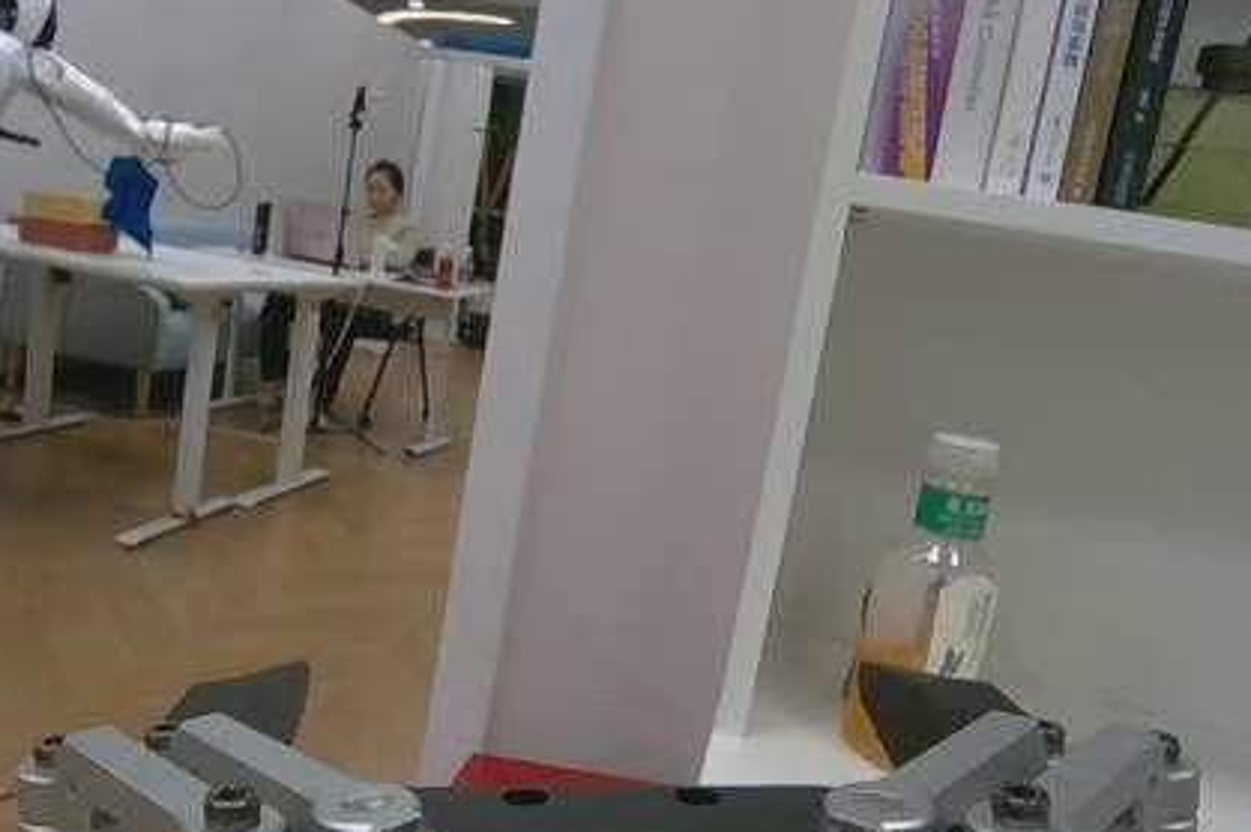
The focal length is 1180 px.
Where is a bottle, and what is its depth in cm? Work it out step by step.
Pixel: (929, 600)
Edge pixels: (868, 589), (991, 616)
Size in pixels = sqrt((991 - 868)^2 + (616 - 589)^2) = 126 px
Physical size ≈ 7.1 cm
Depth = focal length * physical size / size in pixels = 1180 * 7.1 / 126 = 66.5 cm
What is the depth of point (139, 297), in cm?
448.7
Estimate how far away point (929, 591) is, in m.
0.683
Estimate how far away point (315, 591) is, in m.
3.051
